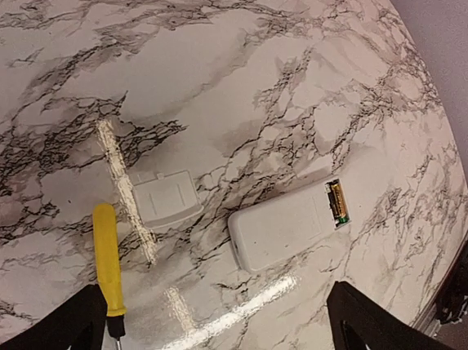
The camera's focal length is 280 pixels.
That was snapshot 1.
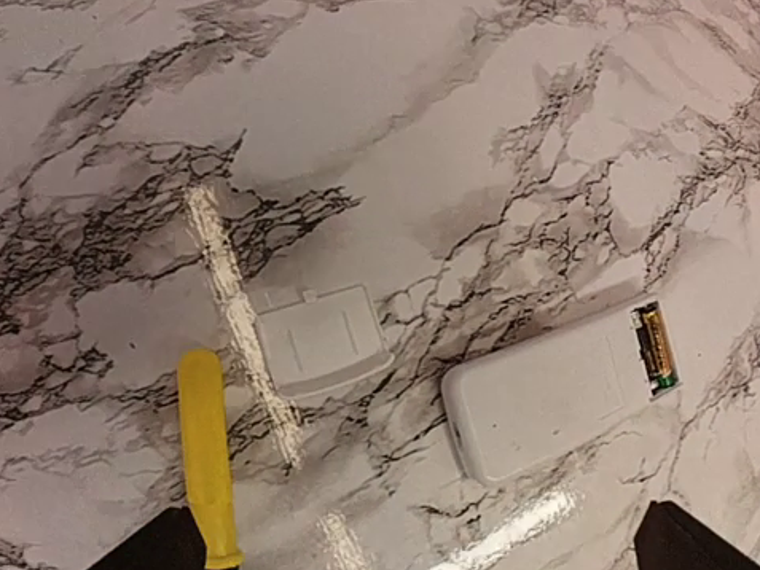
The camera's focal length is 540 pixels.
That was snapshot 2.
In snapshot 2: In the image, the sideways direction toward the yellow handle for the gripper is left.
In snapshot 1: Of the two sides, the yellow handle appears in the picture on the left.
